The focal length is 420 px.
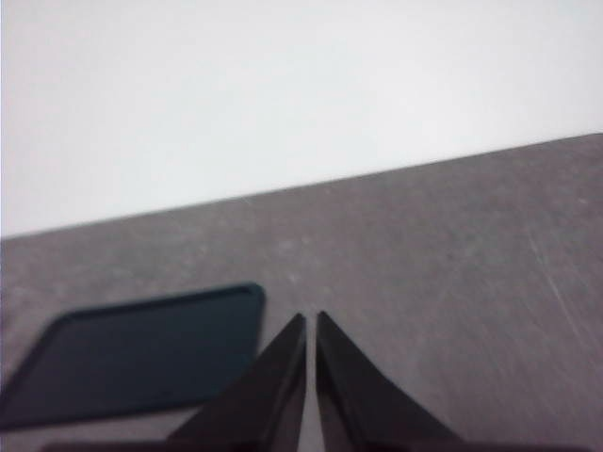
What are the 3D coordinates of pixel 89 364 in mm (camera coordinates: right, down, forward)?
(-229, 147, 446)

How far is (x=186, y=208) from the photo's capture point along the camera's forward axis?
0.767 m

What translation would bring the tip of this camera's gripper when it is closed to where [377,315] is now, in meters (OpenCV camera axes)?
(0.068, 0.063, 0.309)

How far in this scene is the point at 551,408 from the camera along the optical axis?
0.312 meters

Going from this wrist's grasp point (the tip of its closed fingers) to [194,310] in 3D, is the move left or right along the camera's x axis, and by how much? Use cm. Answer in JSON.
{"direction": "left", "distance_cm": 13.4}

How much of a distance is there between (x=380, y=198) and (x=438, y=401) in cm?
37.1

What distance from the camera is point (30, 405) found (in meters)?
0.410

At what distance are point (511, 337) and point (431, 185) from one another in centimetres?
33.0

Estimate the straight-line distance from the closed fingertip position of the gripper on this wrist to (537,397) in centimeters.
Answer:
28.0

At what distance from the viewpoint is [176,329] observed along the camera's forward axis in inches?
18.58

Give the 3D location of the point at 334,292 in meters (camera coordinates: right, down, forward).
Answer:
(0.028, 0.077, 0.480)

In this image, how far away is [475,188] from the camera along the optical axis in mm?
623

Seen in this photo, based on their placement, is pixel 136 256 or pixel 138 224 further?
pixel 138 224

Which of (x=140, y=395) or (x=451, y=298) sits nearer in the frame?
(x=140, y=395)

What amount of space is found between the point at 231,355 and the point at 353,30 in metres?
0.474

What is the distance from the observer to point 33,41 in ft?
2.033

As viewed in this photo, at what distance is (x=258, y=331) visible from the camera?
441 millimetres

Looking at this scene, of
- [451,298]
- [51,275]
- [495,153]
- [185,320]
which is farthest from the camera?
[495,153]

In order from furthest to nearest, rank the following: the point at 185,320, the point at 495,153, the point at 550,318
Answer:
the point at 495,153, the point at 185,320, the point at 550,318

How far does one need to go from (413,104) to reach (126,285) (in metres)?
0.499

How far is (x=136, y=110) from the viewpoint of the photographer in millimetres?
671

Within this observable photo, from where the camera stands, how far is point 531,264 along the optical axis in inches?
17.93

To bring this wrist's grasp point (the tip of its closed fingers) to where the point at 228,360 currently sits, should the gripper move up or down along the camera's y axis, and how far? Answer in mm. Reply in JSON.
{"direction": "down", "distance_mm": 102}

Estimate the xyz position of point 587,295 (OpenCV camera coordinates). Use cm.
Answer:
(26.2, 6.6, 40.1)

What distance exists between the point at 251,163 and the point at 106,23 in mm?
286

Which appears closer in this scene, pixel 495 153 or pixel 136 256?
pixel 136 256

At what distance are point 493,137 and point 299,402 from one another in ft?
2.255
